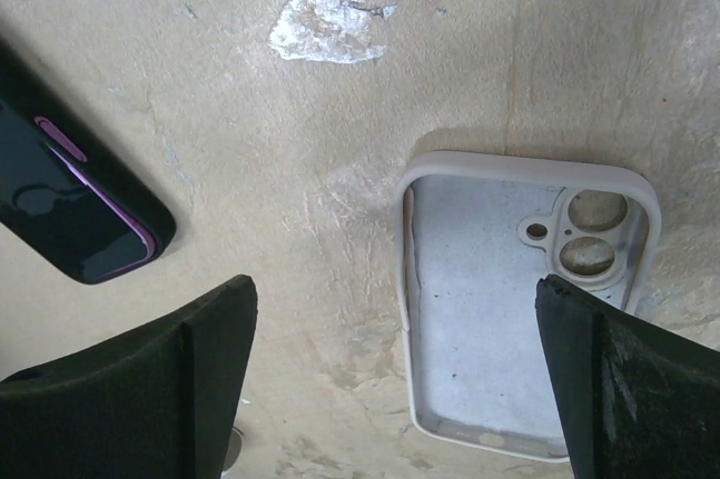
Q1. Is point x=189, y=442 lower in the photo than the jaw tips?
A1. yes

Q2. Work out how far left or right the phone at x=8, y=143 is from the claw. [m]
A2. 0.138 metres left

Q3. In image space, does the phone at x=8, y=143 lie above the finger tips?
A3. yes

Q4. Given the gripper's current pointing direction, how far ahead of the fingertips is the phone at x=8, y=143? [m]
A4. 0.050 metres

